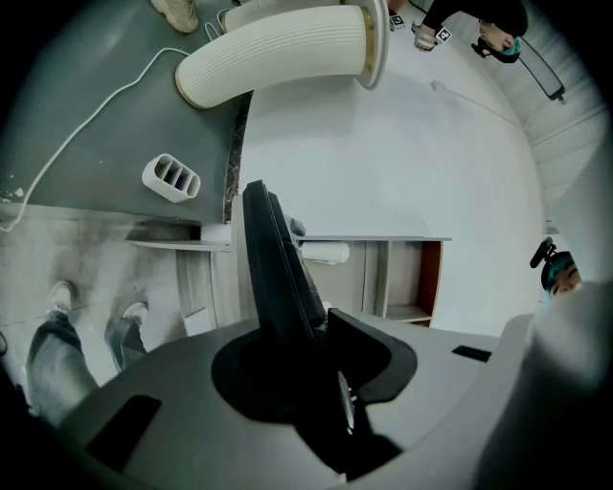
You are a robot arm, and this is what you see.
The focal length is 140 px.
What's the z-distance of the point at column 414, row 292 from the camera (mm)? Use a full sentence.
The point at column 414, row 292 lies at roughly 429 mm from the camera.

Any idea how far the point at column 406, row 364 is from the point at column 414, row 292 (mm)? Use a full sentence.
The distance from the point at column 406, row 364 to the point at column 414, row 292 is 526 mm.

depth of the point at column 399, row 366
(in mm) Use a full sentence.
In this image, the depth of the point at column 399, row 366 is roughly 41 mm.

